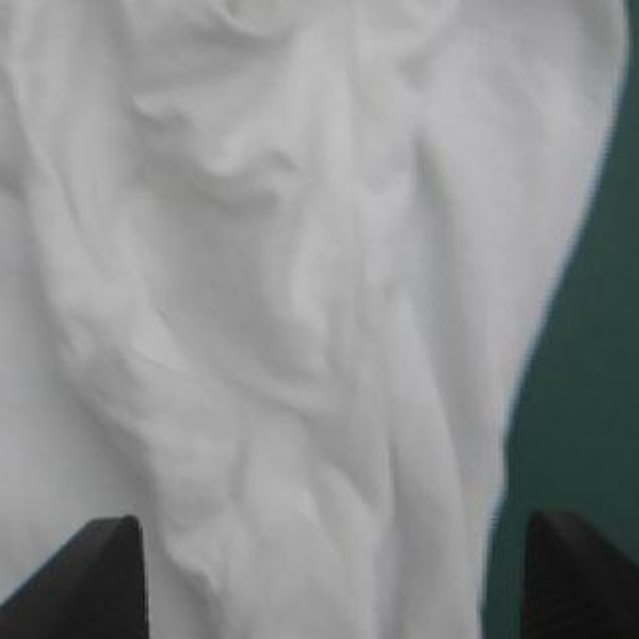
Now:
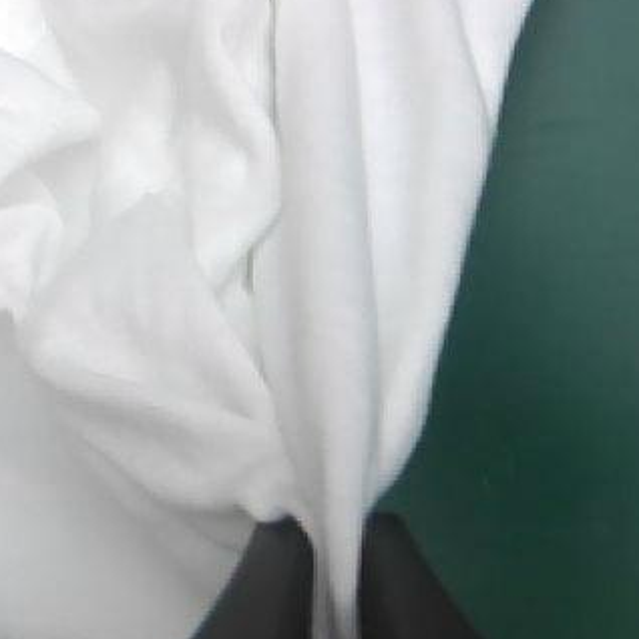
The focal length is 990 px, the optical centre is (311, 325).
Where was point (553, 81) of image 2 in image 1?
[544, 423]
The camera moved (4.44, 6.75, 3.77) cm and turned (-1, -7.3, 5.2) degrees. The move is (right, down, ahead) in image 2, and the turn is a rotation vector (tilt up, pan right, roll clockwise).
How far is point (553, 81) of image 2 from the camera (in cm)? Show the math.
Match in image 1: (544, 423)
Lens distortion: small
Without the rotation = (544, 423) rotated by (1, 7.3, -5.2) degrees = (689, 381)
Parallax in y = 381 - 81 = 300 px
Pixels from centre = 381 - 325 = 56 px
Depth = (focal length * move down - pixels from centre * move ahead) / parallax = (990 * 6.75 - 56 * 3.77) / 300 = (6682.5 - 211.12) / 300 = 6471.38 / 300 = 21.6 cm
